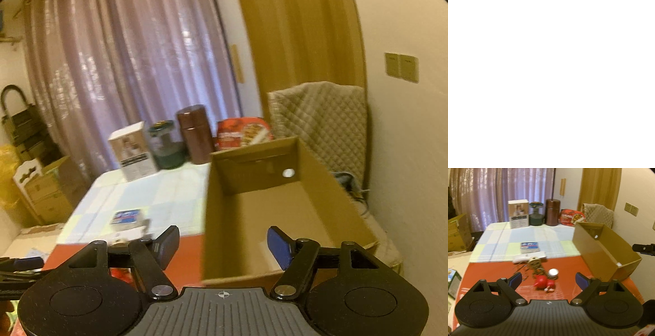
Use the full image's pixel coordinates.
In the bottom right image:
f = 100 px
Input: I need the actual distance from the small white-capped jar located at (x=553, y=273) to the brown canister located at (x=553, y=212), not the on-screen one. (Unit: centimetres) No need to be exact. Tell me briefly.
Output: About 47 cm.
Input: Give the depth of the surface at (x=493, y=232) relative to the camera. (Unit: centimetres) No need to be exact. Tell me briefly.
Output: 58 cm, roughly.
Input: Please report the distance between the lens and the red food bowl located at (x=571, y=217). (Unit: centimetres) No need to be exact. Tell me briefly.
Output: Looks like 70 cm.
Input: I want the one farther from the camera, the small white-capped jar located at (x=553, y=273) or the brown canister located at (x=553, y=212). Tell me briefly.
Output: the brown canister
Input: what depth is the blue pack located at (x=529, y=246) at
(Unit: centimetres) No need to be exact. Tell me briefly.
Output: The blue pack located at (x=529, y=246) sits about 42 cm away.
